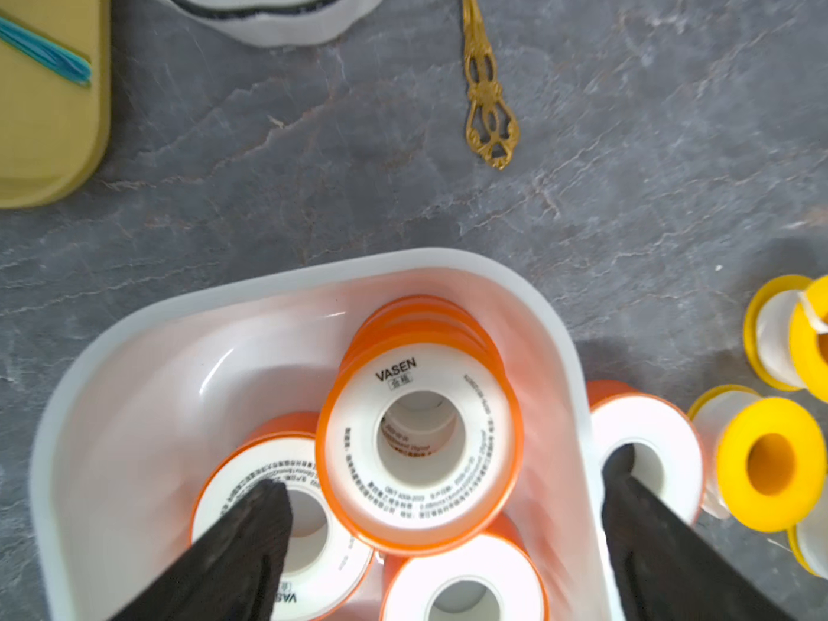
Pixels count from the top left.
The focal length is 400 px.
From the wrist camera's view, which side of the yellow spool at (762, 437) faces toward the gripper: left or right?
Left
Relative to the white-faced spool at (328, 558), is a rightward gripper move in the camera view a move toward or away from it?
Away from
In the camera view, does sliding the yellow spool at (762, 437) away from the white-faced spool at (328, 558) mean moving it left or right?
Right
